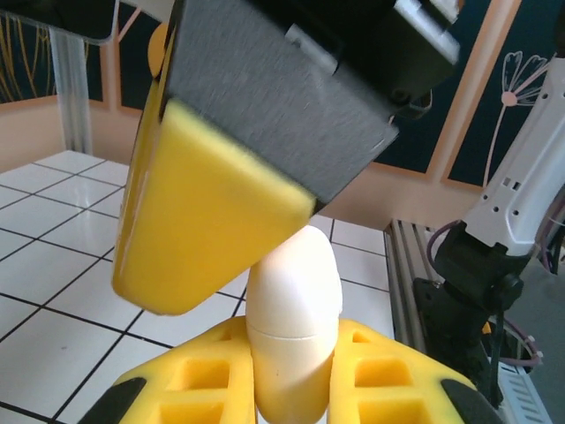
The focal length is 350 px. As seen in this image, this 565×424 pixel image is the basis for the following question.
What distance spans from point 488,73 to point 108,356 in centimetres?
70.0

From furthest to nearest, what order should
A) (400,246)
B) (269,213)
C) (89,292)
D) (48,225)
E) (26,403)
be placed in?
(400,246), (48,225), (89,292), (26,403), (269,213)

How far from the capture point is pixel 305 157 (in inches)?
2.62

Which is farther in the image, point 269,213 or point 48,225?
point 48,225

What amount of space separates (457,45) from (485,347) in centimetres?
48.2

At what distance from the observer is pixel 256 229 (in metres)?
0.07

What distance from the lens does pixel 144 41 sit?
688 millimetres

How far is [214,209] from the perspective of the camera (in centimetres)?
6.3

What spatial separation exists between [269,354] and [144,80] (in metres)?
0.77

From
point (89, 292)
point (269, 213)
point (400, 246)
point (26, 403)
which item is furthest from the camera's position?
point (400, 246)

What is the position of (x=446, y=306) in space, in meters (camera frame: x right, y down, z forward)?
(0.206, 0.114, 0.431)

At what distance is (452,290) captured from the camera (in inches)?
16.73

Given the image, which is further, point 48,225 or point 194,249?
point 48,225

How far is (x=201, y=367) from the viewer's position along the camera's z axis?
6.9cm

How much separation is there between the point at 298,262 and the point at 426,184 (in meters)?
0.69

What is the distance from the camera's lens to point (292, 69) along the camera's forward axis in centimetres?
6.9

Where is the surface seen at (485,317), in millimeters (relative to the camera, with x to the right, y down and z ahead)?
(245, 124, 415)

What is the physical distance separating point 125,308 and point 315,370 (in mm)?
387

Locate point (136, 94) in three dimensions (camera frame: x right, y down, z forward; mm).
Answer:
(-307, -253, 738)

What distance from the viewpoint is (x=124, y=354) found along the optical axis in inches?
13.73

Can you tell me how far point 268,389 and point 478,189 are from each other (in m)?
0.73

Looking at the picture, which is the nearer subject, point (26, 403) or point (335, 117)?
point (335, 117)

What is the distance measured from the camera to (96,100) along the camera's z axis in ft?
2.49
